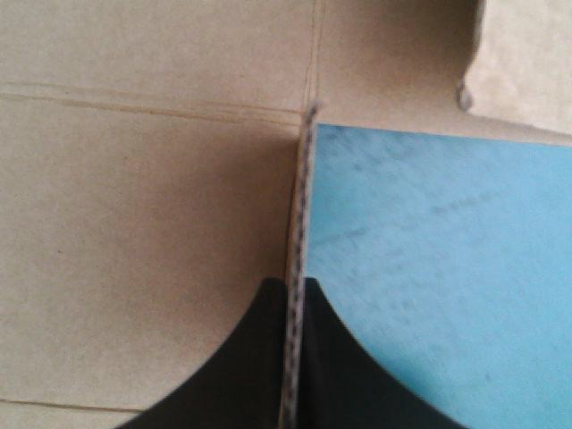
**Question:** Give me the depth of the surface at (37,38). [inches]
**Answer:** 6.1 inches.

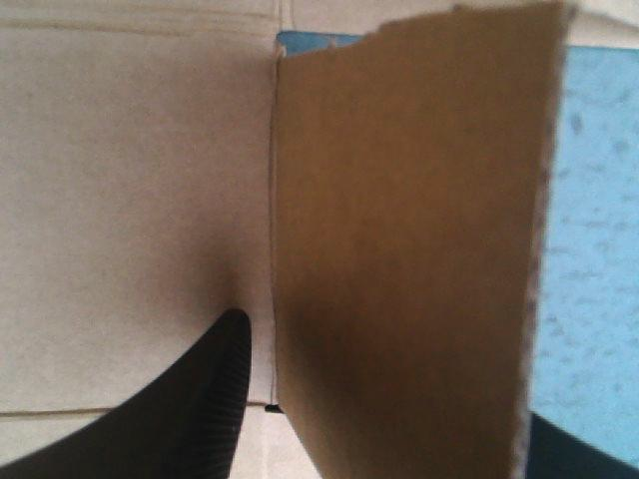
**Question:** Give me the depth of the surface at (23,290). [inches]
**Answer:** 4.9 inches.

